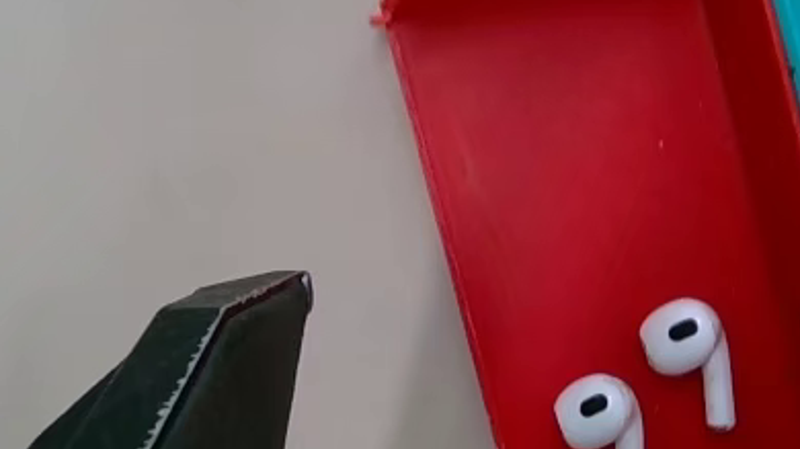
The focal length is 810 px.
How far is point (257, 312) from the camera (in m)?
0.082
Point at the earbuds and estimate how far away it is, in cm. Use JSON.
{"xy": [682, 339], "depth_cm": 16.8}
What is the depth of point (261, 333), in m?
0.083
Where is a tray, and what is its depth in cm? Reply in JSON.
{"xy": [538, 68], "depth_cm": 17.0}
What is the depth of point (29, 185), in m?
0.165
